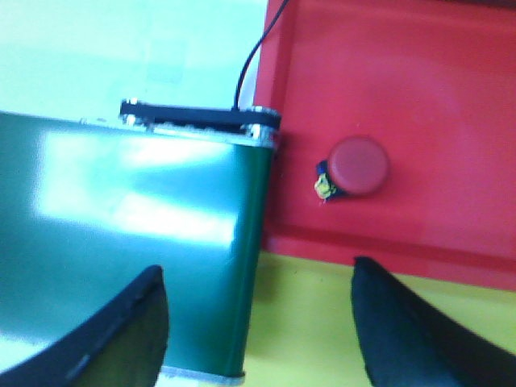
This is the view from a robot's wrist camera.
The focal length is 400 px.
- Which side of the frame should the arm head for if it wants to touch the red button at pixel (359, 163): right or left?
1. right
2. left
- 1.
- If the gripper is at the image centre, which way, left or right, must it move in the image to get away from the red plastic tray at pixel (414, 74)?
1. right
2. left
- 2.
